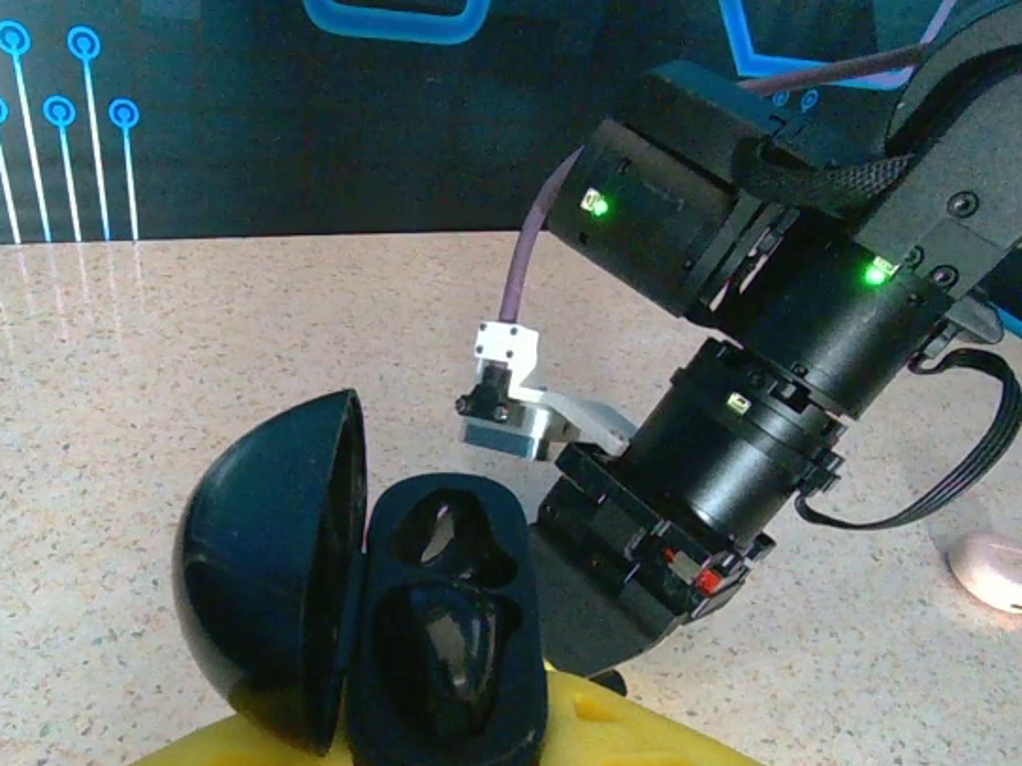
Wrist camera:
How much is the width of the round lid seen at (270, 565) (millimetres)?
18 millimetres

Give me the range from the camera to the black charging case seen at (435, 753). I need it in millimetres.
66 millimetres

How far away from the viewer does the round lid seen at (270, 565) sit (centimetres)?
6.5 centimetres

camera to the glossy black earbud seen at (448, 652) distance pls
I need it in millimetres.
67 millimetres

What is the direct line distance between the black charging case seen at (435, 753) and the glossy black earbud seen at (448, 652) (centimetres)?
0.9 centimetres

